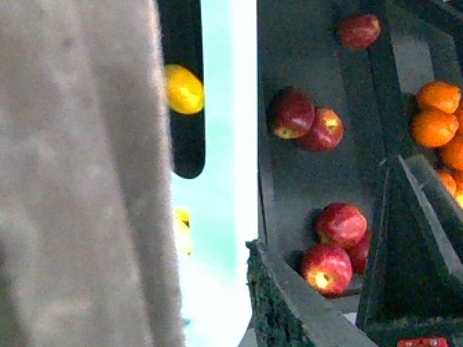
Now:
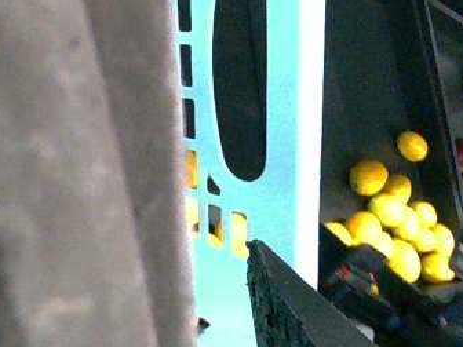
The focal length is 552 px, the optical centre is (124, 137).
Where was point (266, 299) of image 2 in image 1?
on the gripper
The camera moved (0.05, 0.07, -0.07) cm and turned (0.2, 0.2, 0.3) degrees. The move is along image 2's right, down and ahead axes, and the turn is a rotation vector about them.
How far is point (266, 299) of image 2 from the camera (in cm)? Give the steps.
Same point in image 1: it moves with the camera, so can't triangulate
Depth by eye ~ 8.9 cm
